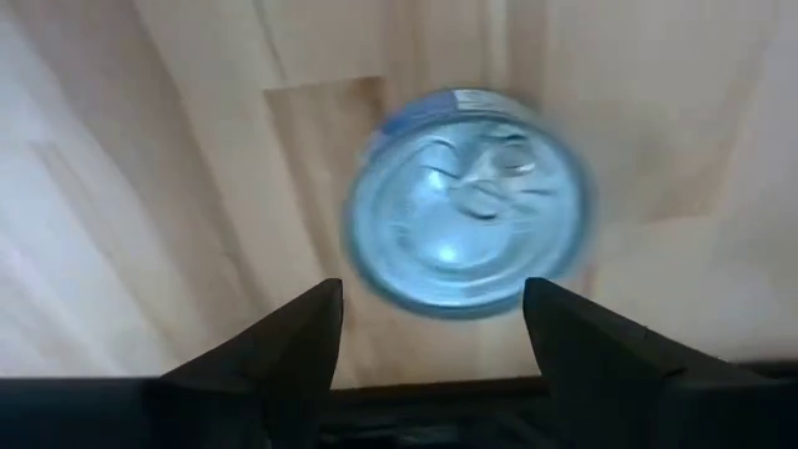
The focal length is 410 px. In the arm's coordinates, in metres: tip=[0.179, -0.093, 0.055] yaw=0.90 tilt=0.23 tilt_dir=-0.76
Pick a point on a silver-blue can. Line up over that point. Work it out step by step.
Silver-blue can: at (464, 198)
Going straight down, the gripper lands at: (431, 200)
Error right in the image ≈ 0.012 m
Error up in the image ≈ 0.001 m
Image right, in the arm's axes = (cos(yaw), sin(yaw)) = (cos(0.90), sin(0.90)) = (0.622, 0.783)
Image up, in the arm's axes = (-sin(yaw), cos(yaw)) = (-0.783, 0.622)
Move = error right × image right + error up × image up = 0.012 × (0.622, 0.783) + 0.001 × (-0.783, 0.622) = (0.007, 0.010) m
New position = tip + move = (0.179, -0.093) + (0.007, 0.010) = (0.186, -0.083) m
Length of the move = √(0.007² + 0.010²) = 0.012 m
Lined up to begin with (within 0.02 m)? 0.012 < 0.02, so yes
